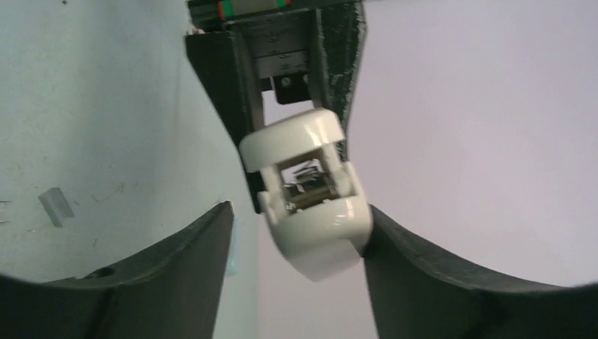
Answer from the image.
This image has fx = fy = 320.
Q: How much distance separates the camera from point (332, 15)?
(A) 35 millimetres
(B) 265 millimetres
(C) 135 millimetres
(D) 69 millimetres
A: (C)
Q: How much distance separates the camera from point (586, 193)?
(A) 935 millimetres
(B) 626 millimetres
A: (B)
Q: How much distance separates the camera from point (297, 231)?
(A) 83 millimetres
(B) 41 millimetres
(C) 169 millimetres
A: (A)
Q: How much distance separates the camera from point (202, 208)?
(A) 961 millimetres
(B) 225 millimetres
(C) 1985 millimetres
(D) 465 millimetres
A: (D)
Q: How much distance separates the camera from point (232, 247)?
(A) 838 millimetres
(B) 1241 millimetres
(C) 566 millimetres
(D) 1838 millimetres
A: (C)
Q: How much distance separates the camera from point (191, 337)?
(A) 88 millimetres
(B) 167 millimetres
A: (A)
